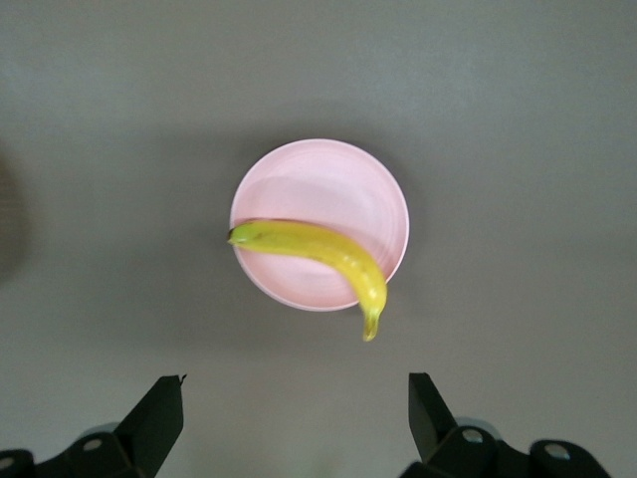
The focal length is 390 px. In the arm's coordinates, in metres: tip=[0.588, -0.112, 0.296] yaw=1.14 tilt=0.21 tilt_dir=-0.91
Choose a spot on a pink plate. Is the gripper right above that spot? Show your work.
Pink plate: pixel (325, 183)
Where the gripper would land: (333, 216)
Offset right in the image ≈ -0.008 m
Offset up in the image ≈ 0.037 m
Image right, in the arm's axes = (cos(yaw), sin(yaw)) = (cos(1.14), sin(1.14)) = (0.418, 0.909)
Image up, in the arm's axes = (-sin(yaw), cos(yaw)) = (-0.909, 0.418)
Move = offset right × image right + offset up × image up = -0.008 × (0.418, 0.909) + 0.037 × (-0.909, 0.418) = (-0.037, 0.008) m
Target = tip + move = (0.588, -0.112) + (-0.037, 0.008) = (0.551, -0.104) m
Length of the move = √((-0.037)² + 0.008²) = 0.038 m
Lined up (within 0.02 m)? 0.038 ≥ 0.02, so no
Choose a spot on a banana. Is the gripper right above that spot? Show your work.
Banana: pixel (271, 236)
Where the gripper would land: (333, 216)
Offset right in the image ≈ -0.065 m
Offset up in the image ≈ -0.014 m
Image right, in the arm's axes = (cos(yaw), sin(yaw)) = (cos(1.14), sin(1.14)) = (0.418, 0.909)
Image up, in the arm's axes = (-sin(yaw), cos(yaw)) = (-0.909, 0.418)
Move = offset right × image right + offset up × image up = -0.065 × (0.418, 0.909) + (-0.014) × (-0.909, 0.418) = (-0.014, -0.065) m
Target = tip + move = (0.588, -0.112) + (-0.014, -0.065) = (0.574, -0.177) m
Length of the move = √((-0.014)² + (-0.065)²) = 0.066 m
Lined up (within 0.02 m)? 0.066 ≥ 0.02, so no
